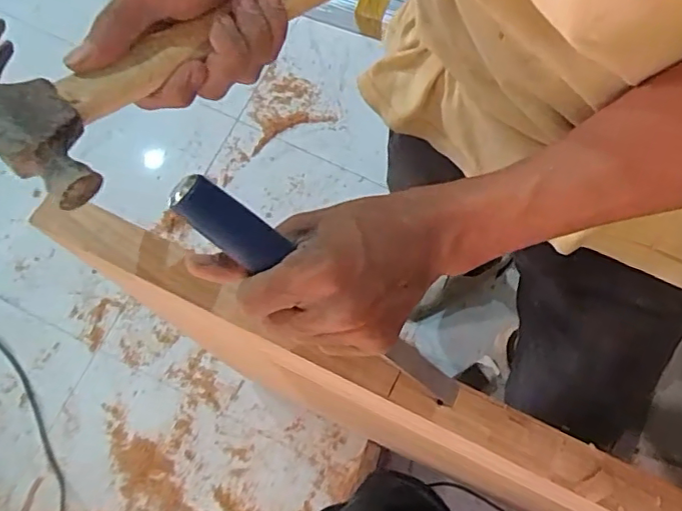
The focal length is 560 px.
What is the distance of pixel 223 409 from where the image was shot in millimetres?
1196

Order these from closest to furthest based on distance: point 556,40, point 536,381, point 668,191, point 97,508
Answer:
1. point 668,191
2. point 556,40
3. point 536,381
4. point 97,508

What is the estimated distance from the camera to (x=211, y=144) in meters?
1.33

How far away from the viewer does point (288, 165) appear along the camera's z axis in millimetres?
1310

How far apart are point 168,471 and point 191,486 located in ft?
0.19

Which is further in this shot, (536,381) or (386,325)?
(536,381)

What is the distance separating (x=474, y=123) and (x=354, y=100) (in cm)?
94.2

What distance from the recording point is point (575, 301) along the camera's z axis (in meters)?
0.47

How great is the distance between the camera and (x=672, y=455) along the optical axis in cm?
80.9

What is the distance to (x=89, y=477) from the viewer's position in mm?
1198

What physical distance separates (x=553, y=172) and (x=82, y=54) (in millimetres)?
257

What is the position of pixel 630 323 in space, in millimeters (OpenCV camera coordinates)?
(258, 61, 471)

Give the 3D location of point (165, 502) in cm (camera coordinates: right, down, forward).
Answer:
(-34.0, 49.3, 118.2)

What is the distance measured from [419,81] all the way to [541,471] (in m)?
0.31

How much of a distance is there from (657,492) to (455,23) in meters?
0.35

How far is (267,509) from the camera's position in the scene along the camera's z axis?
1.14 meters

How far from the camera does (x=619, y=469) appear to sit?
37.1 centimetres

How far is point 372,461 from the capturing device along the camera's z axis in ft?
3.54

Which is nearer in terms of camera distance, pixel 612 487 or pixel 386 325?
pixel 386 325

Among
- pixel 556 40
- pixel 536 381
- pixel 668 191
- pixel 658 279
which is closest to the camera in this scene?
pixel 668 191

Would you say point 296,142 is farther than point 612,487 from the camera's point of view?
Yes

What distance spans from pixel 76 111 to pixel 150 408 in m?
1.01

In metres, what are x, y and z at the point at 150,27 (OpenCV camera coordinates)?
(-0.103, -0.127, 0.330)
